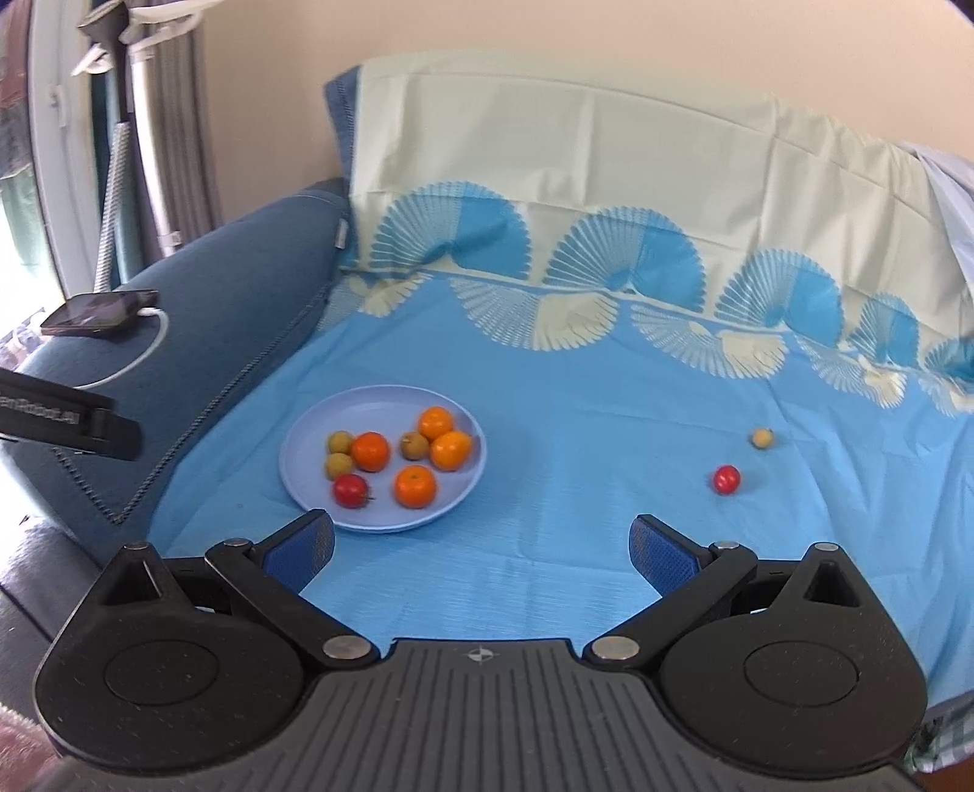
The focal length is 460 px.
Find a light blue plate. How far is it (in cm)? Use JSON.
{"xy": [387, 410], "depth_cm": 47.5}
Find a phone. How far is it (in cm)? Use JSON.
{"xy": [109, 312], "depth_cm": 32.5}
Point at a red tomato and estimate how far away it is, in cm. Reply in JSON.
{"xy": [350, 490], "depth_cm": 37.3}
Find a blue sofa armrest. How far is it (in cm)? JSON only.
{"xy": [241, 295], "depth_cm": 47.4}
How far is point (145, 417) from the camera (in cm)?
33.3
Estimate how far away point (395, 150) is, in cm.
63.5
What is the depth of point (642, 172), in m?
0.613
